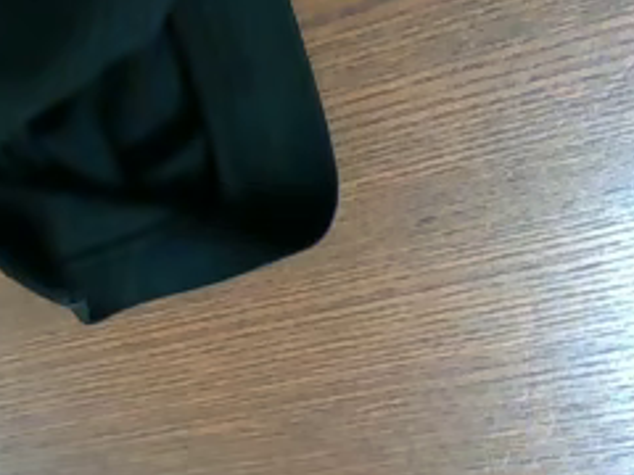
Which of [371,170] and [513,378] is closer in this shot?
[371,170]

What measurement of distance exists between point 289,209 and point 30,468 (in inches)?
4.84

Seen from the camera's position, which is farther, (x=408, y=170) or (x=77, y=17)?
(x=408, y=170)

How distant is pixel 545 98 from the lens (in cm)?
21.1

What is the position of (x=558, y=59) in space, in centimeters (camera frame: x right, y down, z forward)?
(5.4, -4.1, 20.7)

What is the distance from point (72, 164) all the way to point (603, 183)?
129 millimetres

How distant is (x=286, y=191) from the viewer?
0.694ft

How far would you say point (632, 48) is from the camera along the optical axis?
207mm

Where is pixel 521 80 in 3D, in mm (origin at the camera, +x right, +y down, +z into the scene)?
(46, -37, 209)

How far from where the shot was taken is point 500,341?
0.783 feet

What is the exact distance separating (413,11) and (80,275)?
0.342 ft

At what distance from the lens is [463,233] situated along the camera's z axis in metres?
0.225

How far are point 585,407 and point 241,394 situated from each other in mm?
94

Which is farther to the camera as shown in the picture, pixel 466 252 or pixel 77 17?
pixel 466 252

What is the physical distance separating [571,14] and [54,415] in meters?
0.177

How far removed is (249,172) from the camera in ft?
0.683

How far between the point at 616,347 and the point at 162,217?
0.124 meters

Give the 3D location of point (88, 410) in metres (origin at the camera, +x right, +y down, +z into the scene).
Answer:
(-0.068, 0.052, 0.249)

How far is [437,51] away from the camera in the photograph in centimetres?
20.6

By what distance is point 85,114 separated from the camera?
7.87 inches

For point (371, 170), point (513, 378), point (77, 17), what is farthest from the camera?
point (513, 378)

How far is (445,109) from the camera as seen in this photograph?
212 mm

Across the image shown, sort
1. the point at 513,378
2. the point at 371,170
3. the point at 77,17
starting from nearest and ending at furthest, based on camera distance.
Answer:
the point at 77,17 → the point at 371,170 → the point at 513,378
